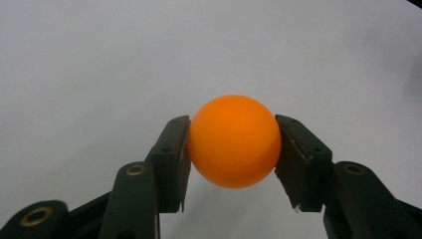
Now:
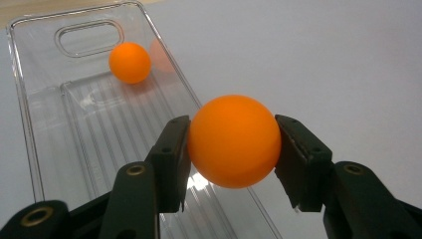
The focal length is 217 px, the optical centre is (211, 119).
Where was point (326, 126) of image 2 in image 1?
hidden
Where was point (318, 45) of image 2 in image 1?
[198, 26]
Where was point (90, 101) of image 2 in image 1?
out of view
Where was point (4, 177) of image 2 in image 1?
out of view
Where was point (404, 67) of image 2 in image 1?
[298, 38]
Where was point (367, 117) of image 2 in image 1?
hidden
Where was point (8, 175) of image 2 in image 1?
out of view
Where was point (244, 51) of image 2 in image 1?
[89, 51]
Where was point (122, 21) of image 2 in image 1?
out of view
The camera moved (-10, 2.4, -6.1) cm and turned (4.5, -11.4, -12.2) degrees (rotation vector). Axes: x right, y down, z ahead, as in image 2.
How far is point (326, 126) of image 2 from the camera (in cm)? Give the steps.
Match in image 1: hidden, so can't triangulate
Depth by eye ~ 24.0 cm
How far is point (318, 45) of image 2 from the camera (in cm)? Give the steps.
Match in image 1: (198, 26)
Lens distortion: small
Without the rotation = (198, 26) rotated by (-4.5, 11.4, 12.2) degrees = (259, 48)
Disparity in x = 259 - 318 = -59 px
Pixels from centre = 259 - 211 = 48 px
Depth = (focal length * move right - pixels from centre * move ahead) / disparity = (217 * (-10) - 48 * (-6.1)) / (-59) = (-2170 - (-292.8)) / (-59) = -1877.2 / (-59) = 31.8 cm
